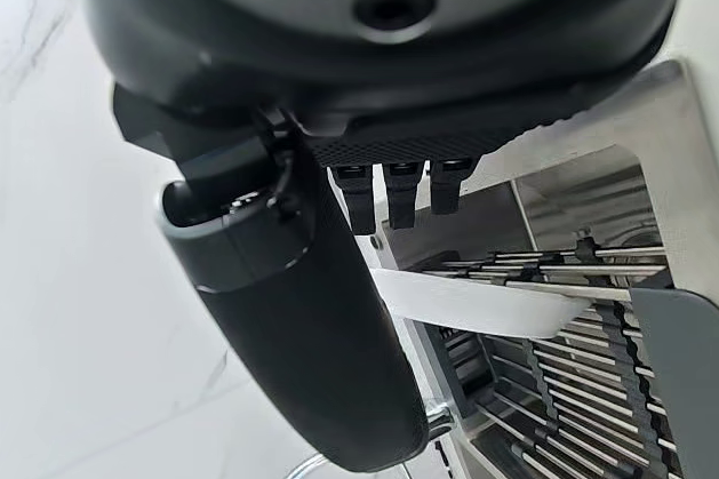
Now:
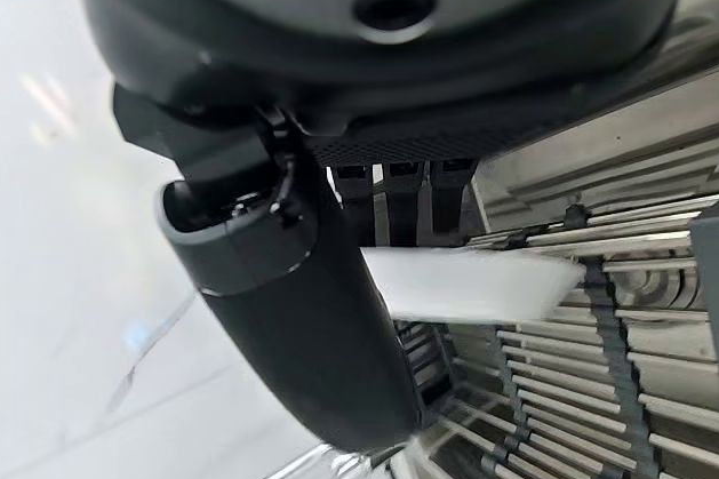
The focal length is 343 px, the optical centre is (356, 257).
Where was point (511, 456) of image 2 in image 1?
[537, 447]
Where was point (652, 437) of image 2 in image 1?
[660, 441]
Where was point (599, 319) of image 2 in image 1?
[610, 336]
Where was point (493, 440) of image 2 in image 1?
[523, 432]
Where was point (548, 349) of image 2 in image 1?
[570, 356]
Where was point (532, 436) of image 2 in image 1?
[559, 431]
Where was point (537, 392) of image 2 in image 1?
[564, 393]
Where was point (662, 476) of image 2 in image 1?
[670, 475]
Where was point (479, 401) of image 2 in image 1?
[517, 396]
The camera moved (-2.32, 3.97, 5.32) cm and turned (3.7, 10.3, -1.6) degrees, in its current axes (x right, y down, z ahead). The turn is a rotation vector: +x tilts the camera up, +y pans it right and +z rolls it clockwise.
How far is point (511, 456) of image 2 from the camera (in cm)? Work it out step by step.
Same point in image 1: (537, 447)
Lens distortion: small
Corrected for the turn = (537, 447) rotated by (-3.7, -10.3, 1.6) degrees = (464, 466)
Shift in x = 464 − 511 = -47 px
Pixels from centre = 464 − 356 = 108 px
Depth = (focal length × move right − pixels from centre × move ahead) / shift = (343 × (-2.32) − 108 × 5.32) / (-47) = (-795.76 − 574.56) / (-47) = -1370.32 / (-47) = 29.2 cm
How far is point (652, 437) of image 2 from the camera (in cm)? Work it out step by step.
Same point in image 1: (660, 441)
Lens distortion: small
Corrected for the turn = (660, 441) rotated by (-3.7, -10.3, 1.6) degrees = (567, 452)
Shift in x = 567 − 652 = -85 px
Pixels from centre = 567 − 356 = 211 px
Depth = (focal length × move right − pixels from centre × move ahead) / shift = (343 × (-2.32) − 211 × 5.32) / (-85) = (-795.76 − 1122.52) / (-85) = -1918.28 / (-85) = 22.6 cm
